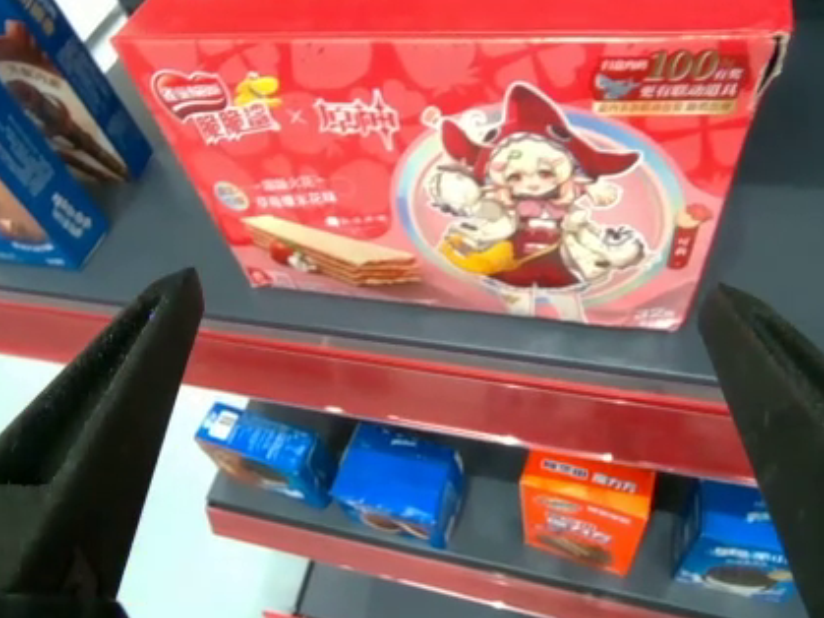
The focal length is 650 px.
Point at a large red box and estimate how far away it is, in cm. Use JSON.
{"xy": [459, 136], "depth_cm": 23.1}
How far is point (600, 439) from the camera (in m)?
0.31
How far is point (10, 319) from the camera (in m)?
0.40
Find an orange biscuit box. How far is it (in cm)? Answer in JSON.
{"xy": [585, 496], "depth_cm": 51.8}
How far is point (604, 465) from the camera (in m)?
0.52
